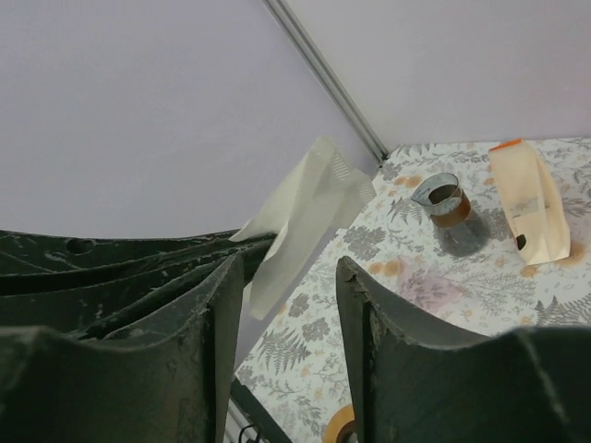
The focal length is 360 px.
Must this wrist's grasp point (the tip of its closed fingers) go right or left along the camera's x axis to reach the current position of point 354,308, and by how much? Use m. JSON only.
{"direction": "right", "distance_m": 0.021}

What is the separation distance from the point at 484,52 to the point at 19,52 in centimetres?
76.8

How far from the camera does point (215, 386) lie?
0.098 metres

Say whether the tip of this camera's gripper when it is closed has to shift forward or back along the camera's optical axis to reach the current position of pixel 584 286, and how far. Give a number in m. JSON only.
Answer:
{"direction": "forward", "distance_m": 0.329}

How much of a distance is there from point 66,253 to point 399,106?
2.741ft

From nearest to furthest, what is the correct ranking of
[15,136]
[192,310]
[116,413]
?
[116,413] → [192,310] → [15,136]

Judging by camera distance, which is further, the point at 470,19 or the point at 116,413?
the point at 470,19

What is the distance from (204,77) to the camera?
29.13 inches

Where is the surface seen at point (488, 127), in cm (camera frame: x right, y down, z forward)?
(40.2, -19.6, 74.0)

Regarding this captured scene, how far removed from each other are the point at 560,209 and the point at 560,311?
0.451ft

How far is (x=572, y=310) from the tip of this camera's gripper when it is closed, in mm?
497

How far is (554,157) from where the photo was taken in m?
0.635

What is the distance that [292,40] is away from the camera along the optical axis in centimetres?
83.6

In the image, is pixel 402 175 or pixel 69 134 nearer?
pixel 69 134

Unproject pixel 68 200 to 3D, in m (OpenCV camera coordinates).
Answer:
(-0.399, -0.039, 0.636)

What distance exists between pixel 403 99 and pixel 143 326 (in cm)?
84.7

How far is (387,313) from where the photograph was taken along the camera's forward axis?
0.088 meters

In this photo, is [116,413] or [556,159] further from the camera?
[556,159]

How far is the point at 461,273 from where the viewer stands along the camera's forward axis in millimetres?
607

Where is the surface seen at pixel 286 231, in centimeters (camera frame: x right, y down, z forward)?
(-0.3, 0.4, 16.2)

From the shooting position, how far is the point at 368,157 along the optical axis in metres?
1.018

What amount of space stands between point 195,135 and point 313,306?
43.9cm

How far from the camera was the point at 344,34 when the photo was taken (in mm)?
768

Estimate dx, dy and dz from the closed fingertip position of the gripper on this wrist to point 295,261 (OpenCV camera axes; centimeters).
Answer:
(0.3, 0.1, 2.5)

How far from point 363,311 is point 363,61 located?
81.0 centimetres

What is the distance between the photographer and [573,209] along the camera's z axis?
55.4cm

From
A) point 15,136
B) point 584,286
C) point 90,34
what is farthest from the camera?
point 90,34
